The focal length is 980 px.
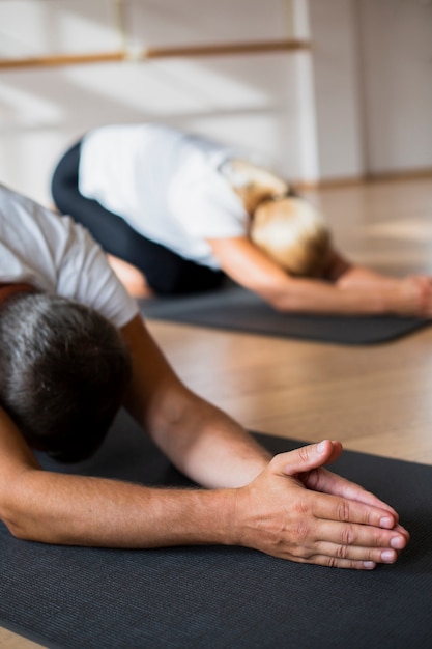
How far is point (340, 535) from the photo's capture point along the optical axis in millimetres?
1170

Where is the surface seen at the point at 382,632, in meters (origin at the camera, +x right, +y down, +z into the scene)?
(0.18, 0.34, 1.08)

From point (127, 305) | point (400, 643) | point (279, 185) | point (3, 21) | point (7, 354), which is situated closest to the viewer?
point (400, 643)

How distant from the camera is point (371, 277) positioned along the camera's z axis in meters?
3.06

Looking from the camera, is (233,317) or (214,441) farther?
(233,317)

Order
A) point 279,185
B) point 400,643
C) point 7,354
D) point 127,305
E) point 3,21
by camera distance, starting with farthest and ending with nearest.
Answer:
point 3,21, point 279,185, point 127,305, point 7,354, point 400,643

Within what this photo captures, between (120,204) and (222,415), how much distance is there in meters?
1.72

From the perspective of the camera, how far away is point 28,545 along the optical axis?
4.52 ft

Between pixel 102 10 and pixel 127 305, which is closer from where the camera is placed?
pixel 127 305

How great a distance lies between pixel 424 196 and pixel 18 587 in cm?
562

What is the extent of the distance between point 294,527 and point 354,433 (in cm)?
70

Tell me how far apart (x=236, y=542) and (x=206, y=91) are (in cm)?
660

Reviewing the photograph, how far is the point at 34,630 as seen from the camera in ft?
3.75

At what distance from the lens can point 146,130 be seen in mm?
3146

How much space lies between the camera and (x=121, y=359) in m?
1.41

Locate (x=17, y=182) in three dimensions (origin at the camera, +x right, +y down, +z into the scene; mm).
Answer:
(-1427, -1014, 7016)

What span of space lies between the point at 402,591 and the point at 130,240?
85.2 inches

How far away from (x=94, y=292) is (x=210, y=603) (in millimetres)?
638

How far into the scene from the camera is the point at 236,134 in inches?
303

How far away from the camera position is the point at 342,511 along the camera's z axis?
45.9 inches

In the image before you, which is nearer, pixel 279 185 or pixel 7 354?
pixel 7 354

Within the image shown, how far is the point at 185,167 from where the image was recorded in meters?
2.94

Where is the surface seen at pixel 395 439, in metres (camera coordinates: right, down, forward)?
(0.33, 0.21, 1.82)
